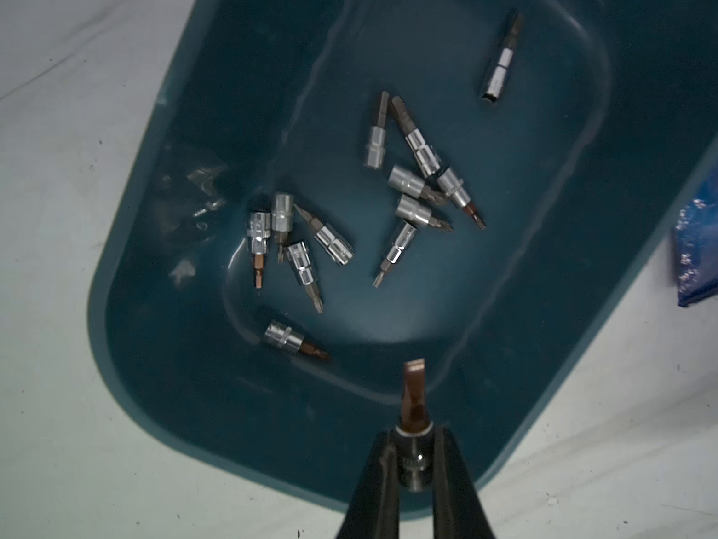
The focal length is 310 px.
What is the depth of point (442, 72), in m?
0.15
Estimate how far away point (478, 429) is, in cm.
15.0
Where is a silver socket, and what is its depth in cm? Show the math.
Position in the image: (281, 336)
Edge pixels: (265, 329), (301, 344)
Span in the image = √((301 - 265)² + (344 - 329)²) = 39 px
Actual span ≈ 2.0 cm
Depth = focal length · actual span / span in the image = 310 · 2.0 / 39 = 15.9 cm
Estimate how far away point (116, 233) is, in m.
0.10
